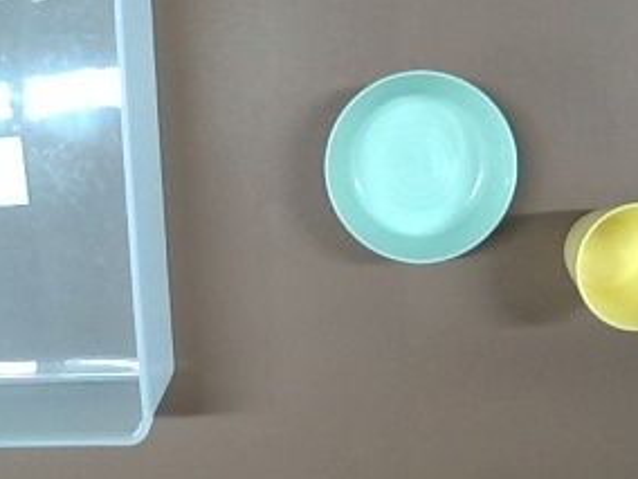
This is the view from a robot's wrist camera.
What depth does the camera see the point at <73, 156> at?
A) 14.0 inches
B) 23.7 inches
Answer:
B
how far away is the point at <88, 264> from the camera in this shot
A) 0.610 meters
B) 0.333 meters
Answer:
A
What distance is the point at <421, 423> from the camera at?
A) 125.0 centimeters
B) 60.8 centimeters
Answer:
B
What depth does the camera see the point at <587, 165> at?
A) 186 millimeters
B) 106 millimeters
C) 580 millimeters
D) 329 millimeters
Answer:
C
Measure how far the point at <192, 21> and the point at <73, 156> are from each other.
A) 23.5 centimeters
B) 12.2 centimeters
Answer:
B
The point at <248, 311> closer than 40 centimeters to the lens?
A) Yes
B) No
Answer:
B
